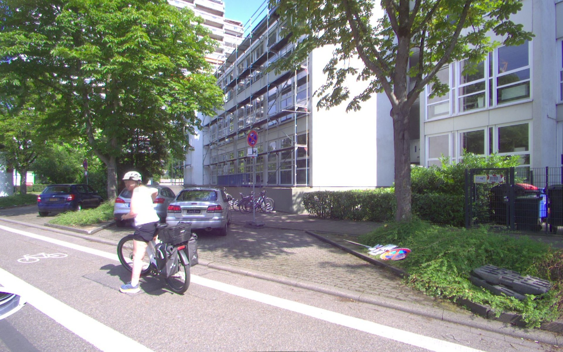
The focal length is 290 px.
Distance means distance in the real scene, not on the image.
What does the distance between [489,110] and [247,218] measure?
509 inches

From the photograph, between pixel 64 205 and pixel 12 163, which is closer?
pixel 64 205

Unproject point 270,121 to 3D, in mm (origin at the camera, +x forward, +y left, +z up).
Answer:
(18561, 741, 3743)

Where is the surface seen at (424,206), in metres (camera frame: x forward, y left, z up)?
(10.04, -4.99, -0.84)

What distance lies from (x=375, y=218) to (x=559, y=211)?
5220mm

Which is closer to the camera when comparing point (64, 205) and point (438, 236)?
point (438, 236)

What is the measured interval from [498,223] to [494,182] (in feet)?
8.07

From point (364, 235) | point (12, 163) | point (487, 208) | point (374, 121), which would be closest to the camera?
point (364, 235)

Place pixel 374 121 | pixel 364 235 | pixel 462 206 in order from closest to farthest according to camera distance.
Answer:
1. pixel 364 235
2. pixel 462 206
3. pixel 374 121

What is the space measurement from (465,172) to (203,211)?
8973 mm

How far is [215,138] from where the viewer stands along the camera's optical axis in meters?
31.3

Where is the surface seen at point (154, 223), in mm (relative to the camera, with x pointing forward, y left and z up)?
(4236, 1878, -589)

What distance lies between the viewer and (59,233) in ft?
30.0

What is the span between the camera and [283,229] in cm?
1022

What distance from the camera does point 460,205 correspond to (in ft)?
31.5

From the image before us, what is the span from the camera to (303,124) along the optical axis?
15956mm

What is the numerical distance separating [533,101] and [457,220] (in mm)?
7658

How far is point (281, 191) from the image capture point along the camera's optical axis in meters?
15.6

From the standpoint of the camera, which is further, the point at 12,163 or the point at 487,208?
the point at 12,163

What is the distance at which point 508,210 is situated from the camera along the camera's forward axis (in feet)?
28.9

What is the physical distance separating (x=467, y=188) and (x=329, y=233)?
474 cm

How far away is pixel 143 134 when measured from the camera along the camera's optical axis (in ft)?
60.8

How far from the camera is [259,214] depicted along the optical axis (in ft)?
47.8
